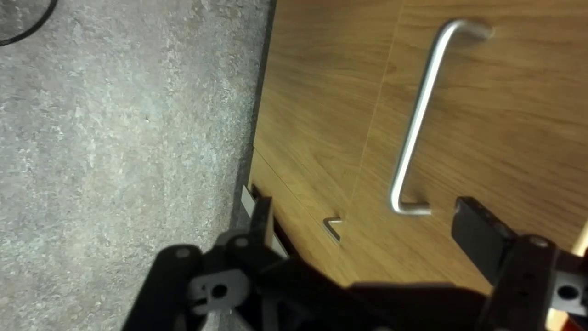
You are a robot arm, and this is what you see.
(1) What depth would a depth sensor at the camera report for the spot at x=316, y=149?
A: 32.3 cm
B: 54.3 cm
Solution: B
(2) I'd like to know which is nearer the camera: the spot at x=547, y=112 or the spot at x=89, y=51.
A: the spot at x=547, y=112
B: the spot at x=89, y=51
Solution: A
(3) distance from the spot at x=451, y=58 to the spot at x=316, y=149?
A: 36.0 cm
B: 20.7 cm
Solution: A
